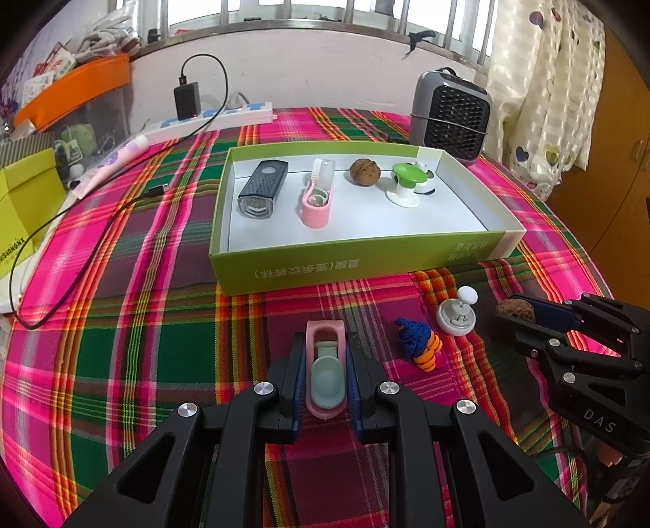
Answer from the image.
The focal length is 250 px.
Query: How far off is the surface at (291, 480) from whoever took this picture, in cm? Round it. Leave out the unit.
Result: 8
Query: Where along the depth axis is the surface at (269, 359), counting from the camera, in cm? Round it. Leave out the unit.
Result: 12
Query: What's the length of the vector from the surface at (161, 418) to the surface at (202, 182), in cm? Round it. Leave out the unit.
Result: 22
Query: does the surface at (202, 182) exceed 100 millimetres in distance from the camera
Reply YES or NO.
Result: YES
